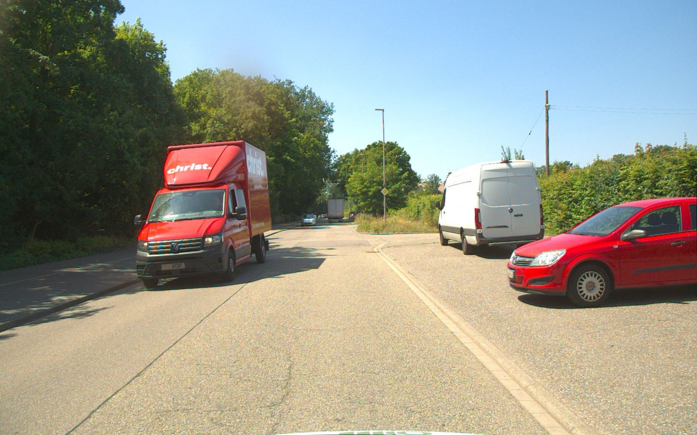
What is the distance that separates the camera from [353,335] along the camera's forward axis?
7197mm

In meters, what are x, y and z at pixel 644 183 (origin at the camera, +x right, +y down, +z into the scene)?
(7.95, -0.80, 16.04)

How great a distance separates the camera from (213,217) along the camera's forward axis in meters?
13.4

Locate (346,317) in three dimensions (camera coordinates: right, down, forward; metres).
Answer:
(-0.11, 1.42, 8.42)

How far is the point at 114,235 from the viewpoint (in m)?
29.1

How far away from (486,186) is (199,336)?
11.1 metres

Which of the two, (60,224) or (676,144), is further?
(60,224)

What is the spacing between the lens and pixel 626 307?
8171 mm

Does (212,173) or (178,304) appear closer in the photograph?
(178,304)

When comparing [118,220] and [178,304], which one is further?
[118,220]

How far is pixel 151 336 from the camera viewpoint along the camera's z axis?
7.26 meters

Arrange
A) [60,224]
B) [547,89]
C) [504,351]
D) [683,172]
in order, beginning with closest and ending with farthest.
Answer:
[504,351]
[683,172]
[60,224]
[547,89]

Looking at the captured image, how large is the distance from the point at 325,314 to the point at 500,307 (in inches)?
104

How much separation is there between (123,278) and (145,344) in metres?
8.54

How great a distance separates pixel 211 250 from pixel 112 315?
370cm

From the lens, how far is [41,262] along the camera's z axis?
1827 cm

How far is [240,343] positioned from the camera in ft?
22.0

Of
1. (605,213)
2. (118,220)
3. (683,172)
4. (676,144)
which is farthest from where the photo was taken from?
(118,220)

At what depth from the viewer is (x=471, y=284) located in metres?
11.6

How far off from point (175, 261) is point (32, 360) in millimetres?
6291

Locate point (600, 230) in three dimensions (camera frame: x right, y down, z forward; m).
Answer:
(3.79, 0.24, 9.02)

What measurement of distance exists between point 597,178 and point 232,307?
14.2 m

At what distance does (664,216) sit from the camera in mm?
9105
